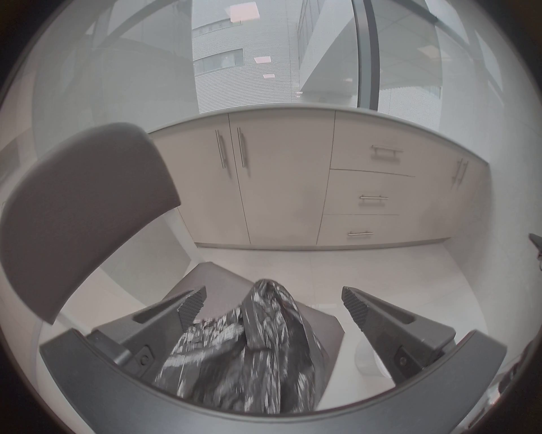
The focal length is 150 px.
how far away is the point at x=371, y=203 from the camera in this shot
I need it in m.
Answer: About 0.611 meters
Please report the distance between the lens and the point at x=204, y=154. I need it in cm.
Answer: About 53.3 centimeters
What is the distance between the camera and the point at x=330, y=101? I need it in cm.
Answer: About 78.3 centimeters
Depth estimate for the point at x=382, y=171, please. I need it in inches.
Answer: About 20.3 inches
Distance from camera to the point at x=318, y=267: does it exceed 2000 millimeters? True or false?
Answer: False
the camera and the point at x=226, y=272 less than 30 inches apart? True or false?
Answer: True
